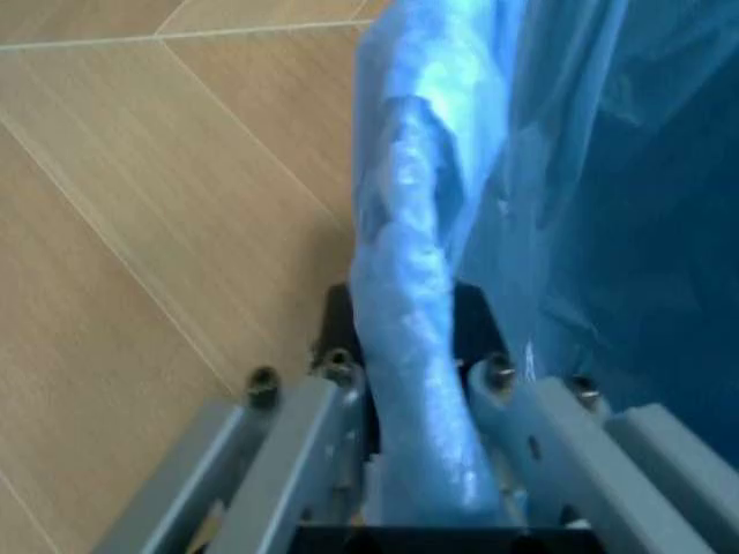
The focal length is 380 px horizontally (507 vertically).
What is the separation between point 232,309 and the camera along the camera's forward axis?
12.43 inches

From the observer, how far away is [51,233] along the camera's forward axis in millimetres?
322

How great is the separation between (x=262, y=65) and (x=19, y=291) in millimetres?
256

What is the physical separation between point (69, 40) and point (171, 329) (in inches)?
9.54

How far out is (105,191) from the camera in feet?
1.087

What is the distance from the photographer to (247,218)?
331 mm

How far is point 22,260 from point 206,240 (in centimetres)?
15.5

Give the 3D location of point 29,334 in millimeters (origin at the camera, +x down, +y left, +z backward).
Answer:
(33, 279, -306)

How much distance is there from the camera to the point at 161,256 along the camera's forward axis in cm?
32.1

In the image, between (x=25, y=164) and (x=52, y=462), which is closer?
(x=52, y=462)

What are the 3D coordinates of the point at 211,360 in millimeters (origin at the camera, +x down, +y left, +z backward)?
(50, 129, -307)

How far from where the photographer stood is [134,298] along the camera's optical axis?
314 millimetres

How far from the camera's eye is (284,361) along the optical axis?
1.015 ft

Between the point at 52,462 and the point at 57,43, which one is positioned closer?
the point at 52,462

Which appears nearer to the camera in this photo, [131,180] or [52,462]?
[52,462]

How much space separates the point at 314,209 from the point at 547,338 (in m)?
0.204

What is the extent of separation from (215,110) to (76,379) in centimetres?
20.8

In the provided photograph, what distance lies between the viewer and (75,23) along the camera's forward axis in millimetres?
360

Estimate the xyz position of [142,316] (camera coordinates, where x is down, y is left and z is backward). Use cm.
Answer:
(2.3, 18.9, -31.1)

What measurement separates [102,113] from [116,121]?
1.5cm

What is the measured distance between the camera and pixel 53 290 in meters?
0.313
